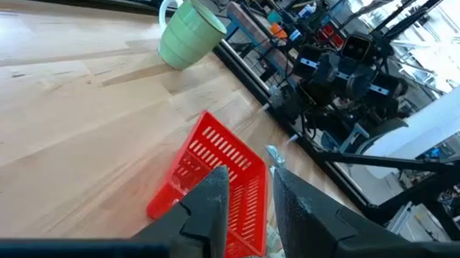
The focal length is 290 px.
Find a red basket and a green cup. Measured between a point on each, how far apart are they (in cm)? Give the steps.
Red basket: pixel (213, 148), depth ~ 38.0 cm
Green cup: pixel (195, 30), depth ~ 46.6 cm
Difference in the image plane ~ 18.8 cm
Depth difference = 46.6 - 38.0 = 8.6 cm
Distance = sqrt(difference in the image plane**2 + depth difference**2) = sqrt(18.8**2 + 8.6**2) = 20.7 cm
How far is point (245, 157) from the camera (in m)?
0.383
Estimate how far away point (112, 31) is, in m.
0.445
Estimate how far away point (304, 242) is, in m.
0.077
